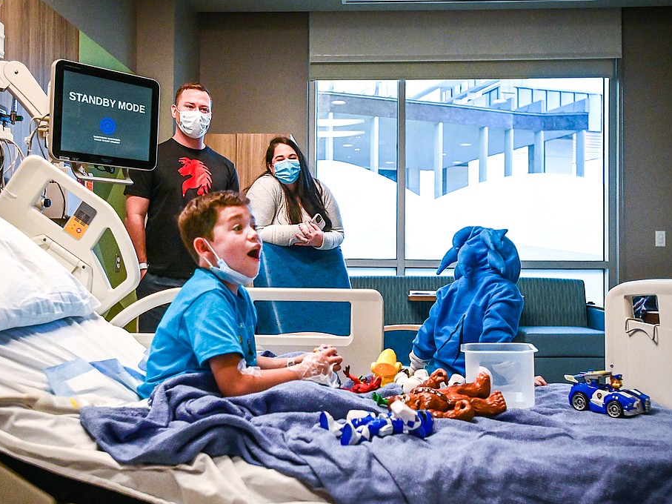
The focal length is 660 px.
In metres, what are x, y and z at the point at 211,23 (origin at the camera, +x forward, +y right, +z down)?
(4.98, -0.94, -1.72)

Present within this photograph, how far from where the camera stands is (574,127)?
198 inches

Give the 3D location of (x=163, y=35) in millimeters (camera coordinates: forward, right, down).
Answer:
(4315, -1126, -1409)

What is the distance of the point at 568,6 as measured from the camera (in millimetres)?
4682

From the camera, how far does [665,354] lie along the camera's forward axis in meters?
1.53

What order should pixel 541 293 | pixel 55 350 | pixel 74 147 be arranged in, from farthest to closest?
pixel 541 293
pixel 74 147
pixel 55 350

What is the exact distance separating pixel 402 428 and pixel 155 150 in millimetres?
1230

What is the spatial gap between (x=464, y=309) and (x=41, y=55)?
2.18 meters

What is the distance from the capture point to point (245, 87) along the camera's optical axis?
4.98 meters

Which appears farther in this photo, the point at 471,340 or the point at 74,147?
the point at 471,340

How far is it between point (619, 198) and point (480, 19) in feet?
5.44

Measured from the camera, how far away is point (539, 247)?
4.97 m

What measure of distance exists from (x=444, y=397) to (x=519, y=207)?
3798 millimetres

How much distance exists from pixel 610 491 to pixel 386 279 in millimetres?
3516

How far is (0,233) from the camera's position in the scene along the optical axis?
1.61m

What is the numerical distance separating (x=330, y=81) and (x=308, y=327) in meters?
2.78

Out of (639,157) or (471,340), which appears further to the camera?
(639,157)

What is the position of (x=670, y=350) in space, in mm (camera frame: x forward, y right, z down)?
(1509, 767, 227)

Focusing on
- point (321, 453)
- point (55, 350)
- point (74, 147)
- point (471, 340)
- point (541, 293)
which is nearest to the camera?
point (321, 453)

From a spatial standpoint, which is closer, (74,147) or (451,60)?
(74,147)

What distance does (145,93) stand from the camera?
2.01 meters

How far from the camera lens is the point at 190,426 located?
119cm

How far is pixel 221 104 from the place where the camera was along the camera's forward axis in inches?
196
